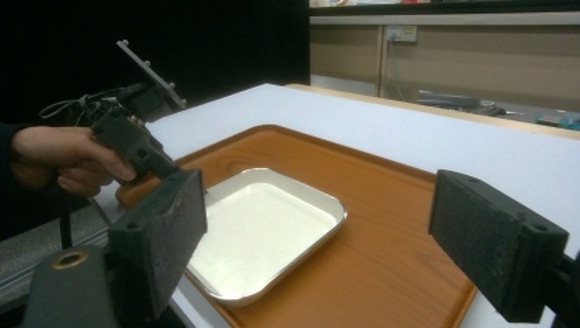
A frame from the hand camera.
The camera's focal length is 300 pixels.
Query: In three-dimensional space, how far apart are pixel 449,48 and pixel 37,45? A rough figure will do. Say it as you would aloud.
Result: fifty inches
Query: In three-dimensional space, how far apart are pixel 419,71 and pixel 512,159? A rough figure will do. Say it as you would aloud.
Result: thirty-six inches
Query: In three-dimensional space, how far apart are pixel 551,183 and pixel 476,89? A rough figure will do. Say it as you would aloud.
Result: thirty-six inches
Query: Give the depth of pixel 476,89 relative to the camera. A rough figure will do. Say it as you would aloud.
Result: forty-four inches
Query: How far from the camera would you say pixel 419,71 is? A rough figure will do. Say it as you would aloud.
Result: forty-eight inches
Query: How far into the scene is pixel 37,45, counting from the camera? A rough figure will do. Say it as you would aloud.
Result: twenty-seven inches
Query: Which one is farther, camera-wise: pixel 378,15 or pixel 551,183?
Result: pixel 378,15
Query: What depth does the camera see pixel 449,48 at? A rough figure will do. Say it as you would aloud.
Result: forty-four inches
